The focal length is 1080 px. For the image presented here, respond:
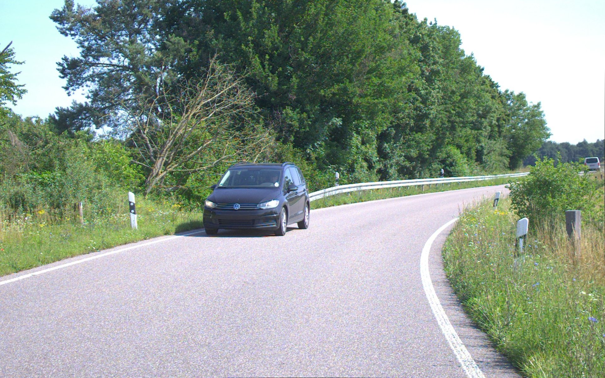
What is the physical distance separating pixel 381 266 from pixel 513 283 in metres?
6.66

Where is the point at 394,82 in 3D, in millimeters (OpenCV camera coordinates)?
(4346, -4704, 49873)

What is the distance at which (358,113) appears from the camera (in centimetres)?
5484

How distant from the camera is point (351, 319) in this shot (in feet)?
35.3

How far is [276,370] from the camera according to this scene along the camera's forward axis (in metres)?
7.99

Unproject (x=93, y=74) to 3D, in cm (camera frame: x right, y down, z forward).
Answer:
(-955, -506, 4988)

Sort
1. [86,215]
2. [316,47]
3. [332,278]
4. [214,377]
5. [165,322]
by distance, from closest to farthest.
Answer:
1. [214,377]
2. [165,322]
3. [332,278]
4. [86,215]
5. [316,47]

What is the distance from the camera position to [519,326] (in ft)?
29.5

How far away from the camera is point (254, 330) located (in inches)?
392

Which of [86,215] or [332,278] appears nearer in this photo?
[332,278]

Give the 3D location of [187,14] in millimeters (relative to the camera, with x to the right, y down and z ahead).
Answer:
(-5702, -8577, 54450)

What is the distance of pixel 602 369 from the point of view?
21.5 ft

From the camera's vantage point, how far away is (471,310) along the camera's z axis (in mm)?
11598

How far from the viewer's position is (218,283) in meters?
14.0

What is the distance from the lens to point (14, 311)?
11.2 metres

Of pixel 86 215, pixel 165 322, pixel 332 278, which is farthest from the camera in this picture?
pixel 86 215

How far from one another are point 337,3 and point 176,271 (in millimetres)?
37346

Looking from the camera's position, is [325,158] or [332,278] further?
[325,158]

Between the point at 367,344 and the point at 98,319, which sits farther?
the point at 98,319

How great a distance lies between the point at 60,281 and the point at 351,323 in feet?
16.5

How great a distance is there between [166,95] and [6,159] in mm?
13003

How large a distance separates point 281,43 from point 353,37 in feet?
10.4

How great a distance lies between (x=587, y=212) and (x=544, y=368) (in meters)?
13.3
